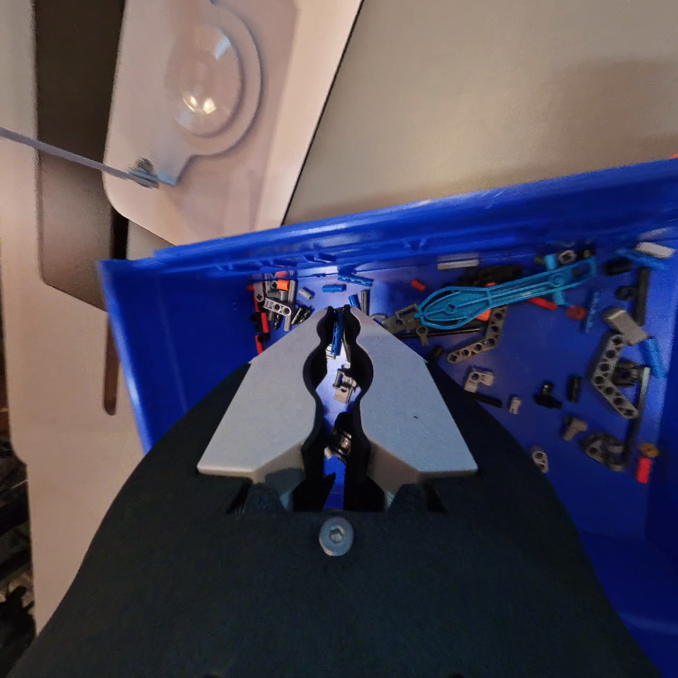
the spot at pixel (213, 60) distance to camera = 18.6 cm
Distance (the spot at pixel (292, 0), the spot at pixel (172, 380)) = 23.9 cm
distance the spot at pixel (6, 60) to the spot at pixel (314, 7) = 29.1 cm
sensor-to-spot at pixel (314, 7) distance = 17.0 cm
